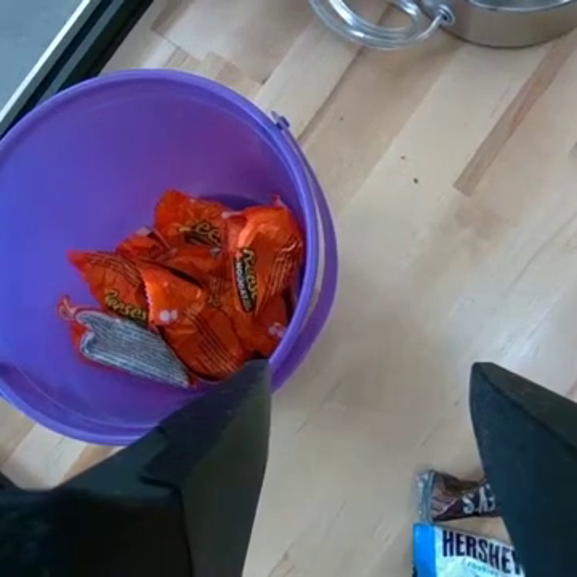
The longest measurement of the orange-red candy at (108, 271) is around 1.8 inches.
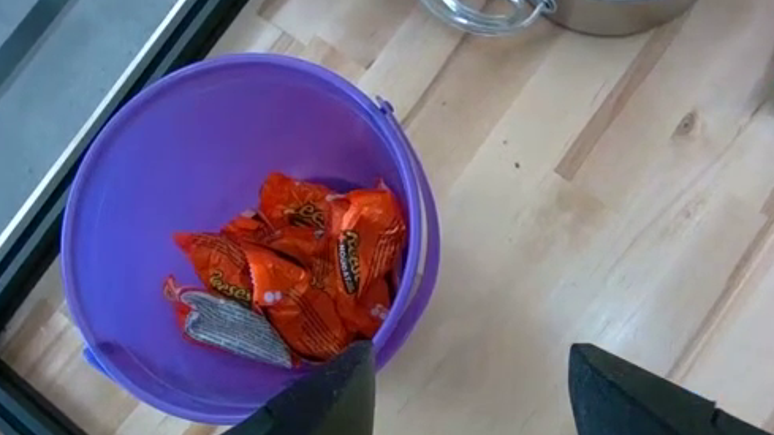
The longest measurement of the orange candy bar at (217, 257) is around 1.7 inches.
